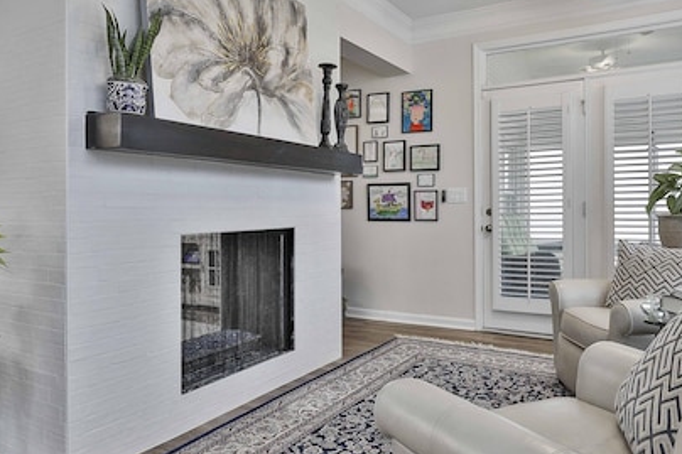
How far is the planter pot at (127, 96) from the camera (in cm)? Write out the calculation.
Edge pixels: (105, 96), (147, 96)
Real size ≈ 16.3 cm
Apparent size = 147 − 105 = 42 px
Focal length ≈ 560 px
Depth = focal length × real size ÷ apparent size = 560 × 16.3 ÷ 42 = 217.3 cm
